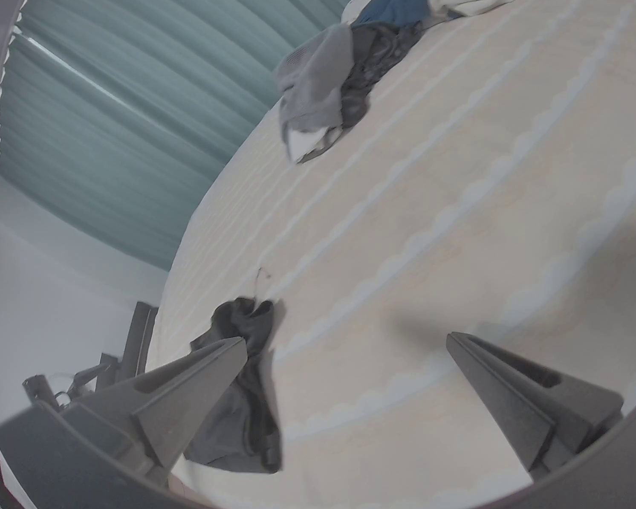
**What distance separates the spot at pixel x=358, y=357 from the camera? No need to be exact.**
16 cm.

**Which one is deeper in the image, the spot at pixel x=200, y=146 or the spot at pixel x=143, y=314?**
The spot at pixel x=143, y=314.

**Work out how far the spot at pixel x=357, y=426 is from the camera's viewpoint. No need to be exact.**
13 cm.

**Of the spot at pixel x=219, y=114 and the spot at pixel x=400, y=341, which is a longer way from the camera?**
The spot at pixel x=219, y=114.

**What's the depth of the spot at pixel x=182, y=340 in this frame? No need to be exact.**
51 cm.

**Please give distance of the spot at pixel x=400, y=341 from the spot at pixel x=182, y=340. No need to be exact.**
58 cm.

